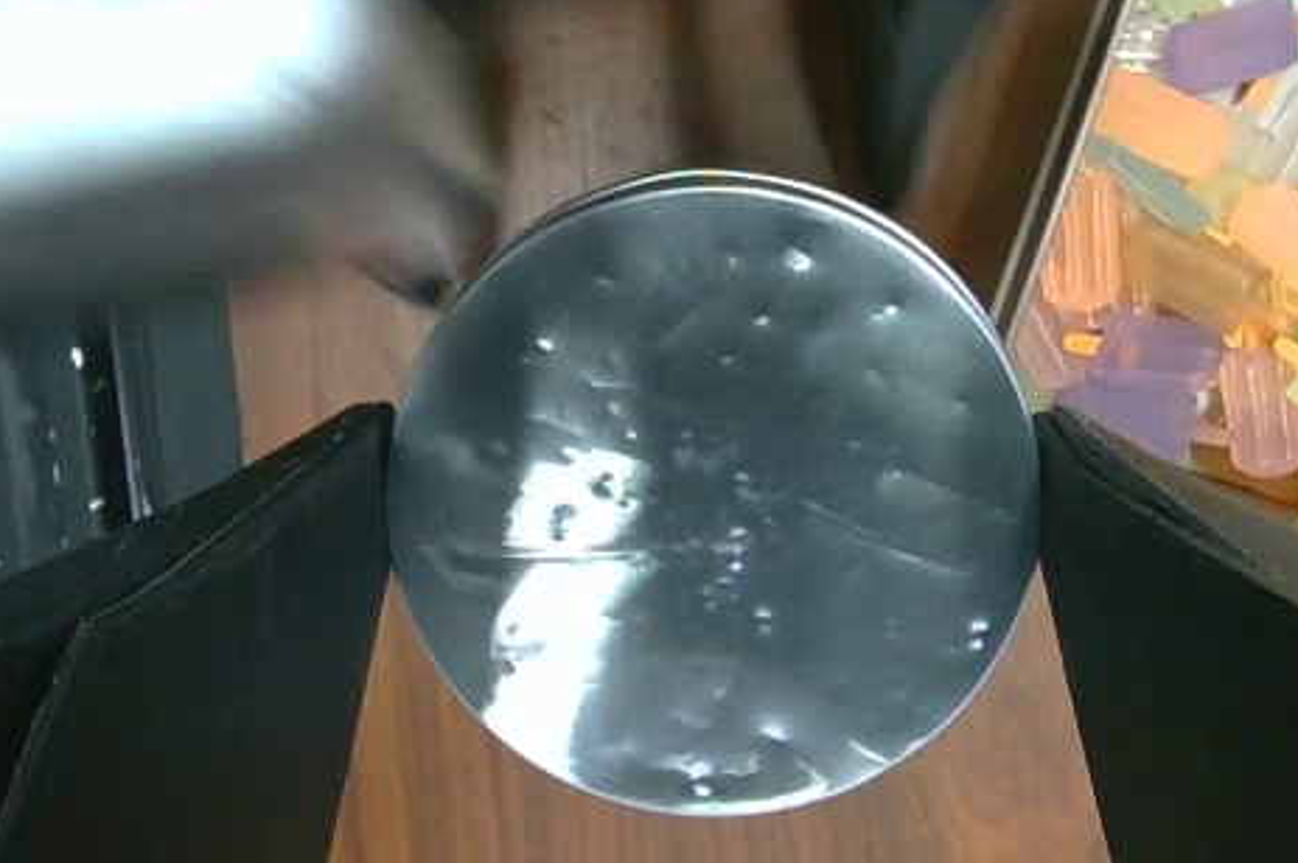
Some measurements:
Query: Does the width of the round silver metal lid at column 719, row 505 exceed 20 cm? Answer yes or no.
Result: no
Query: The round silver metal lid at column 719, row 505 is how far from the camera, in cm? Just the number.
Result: 13
